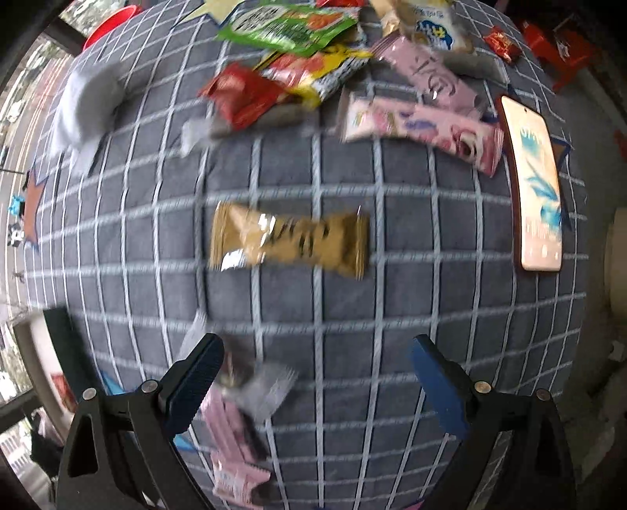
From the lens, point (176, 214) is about 14.9cm away.
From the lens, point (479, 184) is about 13.9cm away.
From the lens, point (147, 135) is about 14.4cm away.
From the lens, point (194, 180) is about 14.7cm away.
